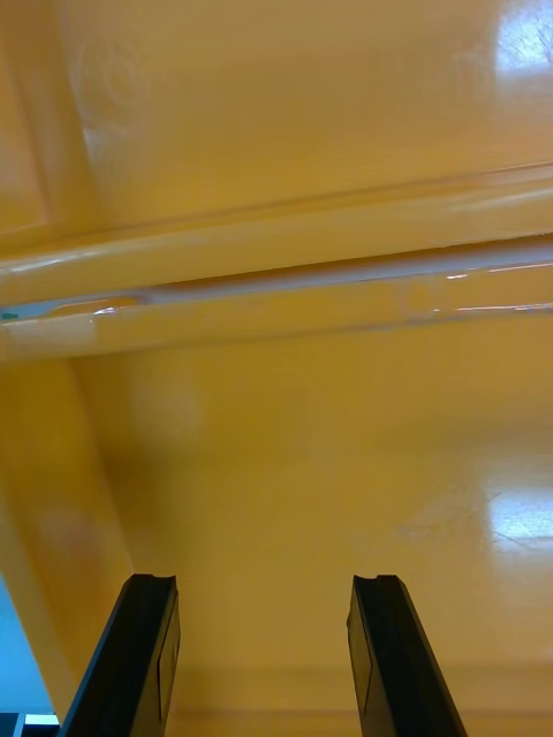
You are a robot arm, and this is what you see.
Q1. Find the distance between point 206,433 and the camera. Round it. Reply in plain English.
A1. Maybe 23 cm.

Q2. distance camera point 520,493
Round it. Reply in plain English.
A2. Roughly 23 cm.

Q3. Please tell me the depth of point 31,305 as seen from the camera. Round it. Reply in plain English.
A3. It's roughly 15 cm from the lens.

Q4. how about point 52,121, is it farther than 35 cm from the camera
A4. No

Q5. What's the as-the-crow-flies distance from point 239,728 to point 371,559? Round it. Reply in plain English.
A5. Around 16 cm.

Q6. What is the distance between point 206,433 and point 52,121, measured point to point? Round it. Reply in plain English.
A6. Somewhere around 15 cm.

